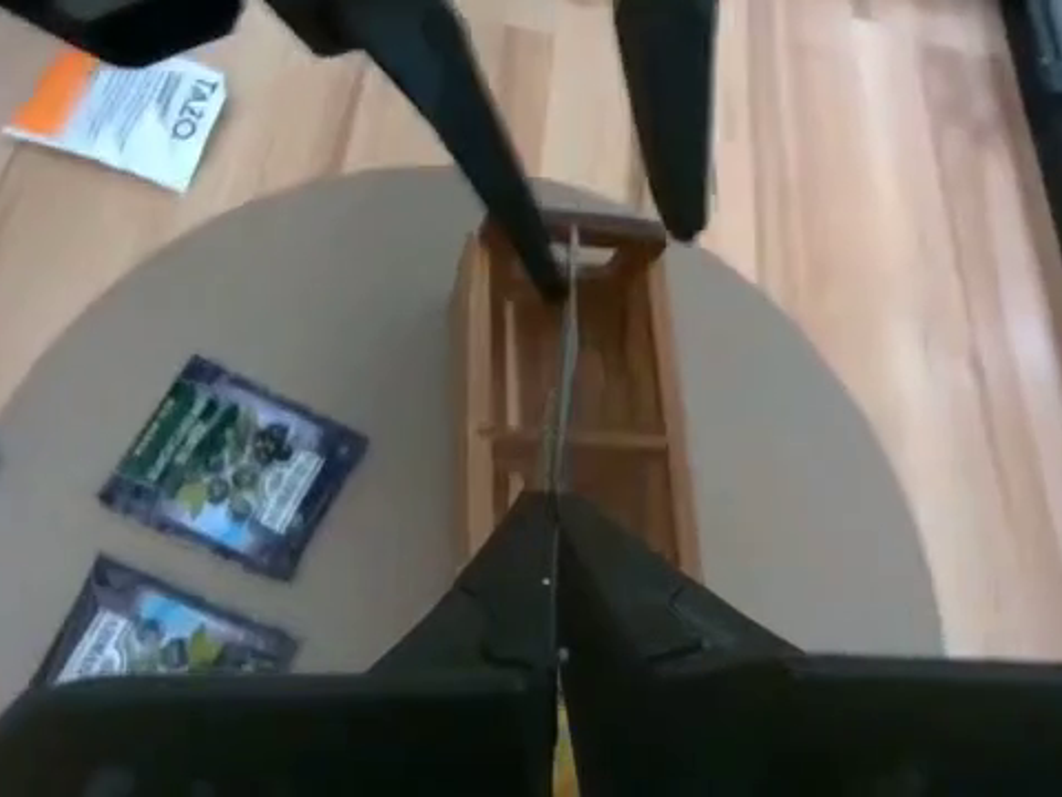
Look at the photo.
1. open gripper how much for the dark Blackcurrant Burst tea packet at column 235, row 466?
Approx. 2.9 in
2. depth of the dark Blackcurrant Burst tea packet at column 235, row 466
Approx. 10.4 in
